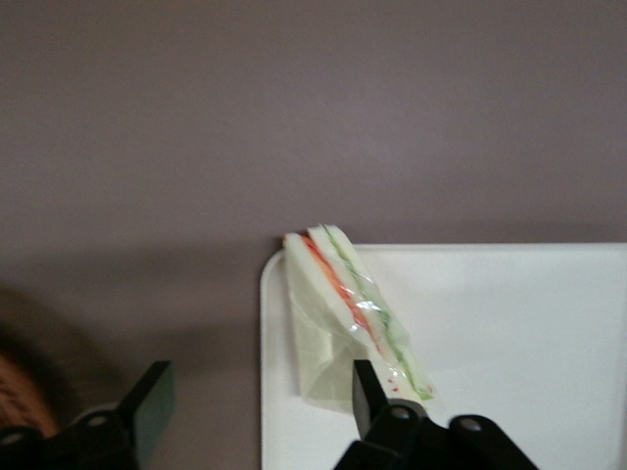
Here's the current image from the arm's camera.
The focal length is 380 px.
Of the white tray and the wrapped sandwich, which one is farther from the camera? The white tray
